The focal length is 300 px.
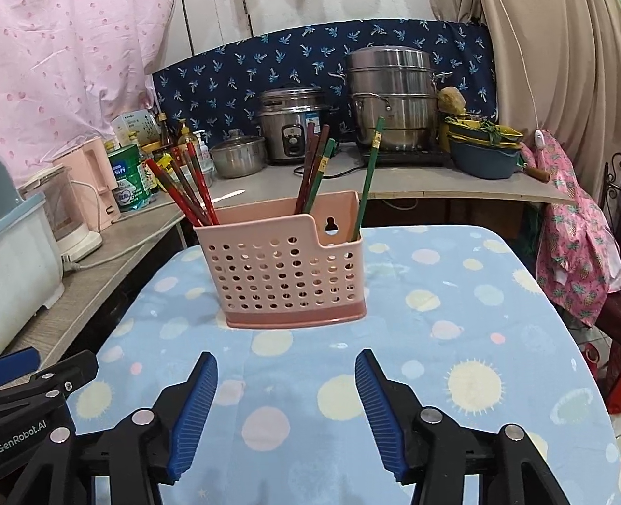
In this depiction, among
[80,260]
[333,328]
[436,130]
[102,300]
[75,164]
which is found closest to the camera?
[333,328]

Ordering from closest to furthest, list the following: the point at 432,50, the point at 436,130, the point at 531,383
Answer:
the point at 531,383 < the point at 436,130 < the point at 432,50

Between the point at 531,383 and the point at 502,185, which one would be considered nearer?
the point at 531,383

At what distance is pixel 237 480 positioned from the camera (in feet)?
0.661

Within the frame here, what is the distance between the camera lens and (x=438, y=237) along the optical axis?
0.526 m

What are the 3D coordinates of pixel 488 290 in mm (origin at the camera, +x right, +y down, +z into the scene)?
(260, 47, 378)

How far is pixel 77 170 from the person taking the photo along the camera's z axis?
566mm

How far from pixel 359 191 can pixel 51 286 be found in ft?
2.199

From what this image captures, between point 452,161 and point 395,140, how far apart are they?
195 mm

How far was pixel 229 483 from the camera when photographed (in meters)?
0.198

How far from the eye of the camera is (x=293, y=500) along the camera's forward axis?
18.3cm

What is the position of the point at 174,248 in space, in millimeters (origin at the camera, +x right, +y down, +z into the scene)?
(-349, -17, 718)

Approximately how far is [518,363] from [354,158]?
33.33 inches

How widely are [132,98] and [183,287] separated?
3.353 feet

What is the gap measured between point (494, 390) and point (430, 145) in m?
0.805

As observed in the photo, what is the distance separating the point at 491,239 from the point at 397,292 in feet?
0.859

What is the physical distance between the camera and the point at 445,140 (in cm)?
88.6

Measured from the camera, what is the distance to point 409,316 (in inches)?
14.11

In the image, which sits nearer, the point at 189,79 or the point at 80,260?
the point at 80,260

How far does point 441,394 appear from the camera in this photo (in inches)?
10.01

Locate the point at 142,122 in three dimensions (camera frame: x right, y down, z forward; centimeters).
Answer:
(-70.0, -58.4, 105.5)

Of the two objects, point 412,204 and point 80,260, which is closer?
point 80,260

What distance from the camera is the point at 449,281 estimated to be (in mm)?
408
